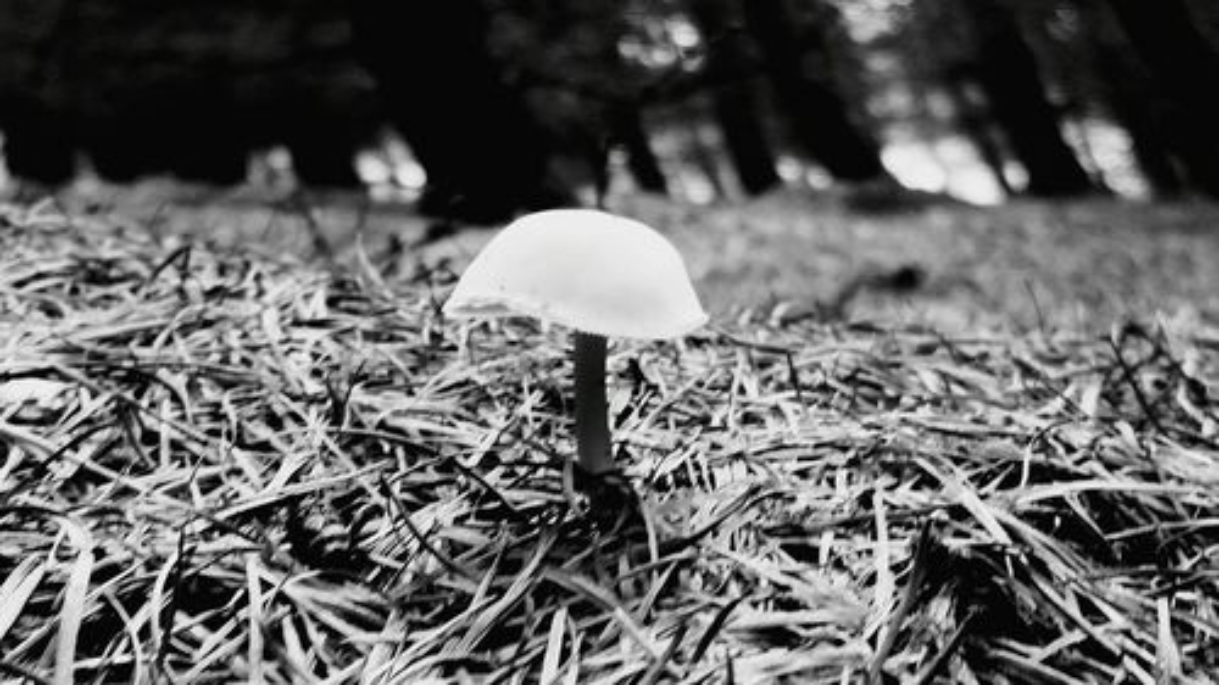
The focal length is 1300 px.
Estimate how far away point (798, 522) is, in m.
0.213
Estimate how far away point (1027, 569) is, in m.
0.201
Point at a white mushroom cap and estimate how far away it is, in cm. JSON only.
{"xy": [581, 276], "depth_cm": 19.6}
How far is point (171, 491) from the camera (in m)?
0.218
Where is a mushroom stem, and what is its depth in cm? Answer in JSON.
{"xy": [591, 405], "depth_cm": 21.3}
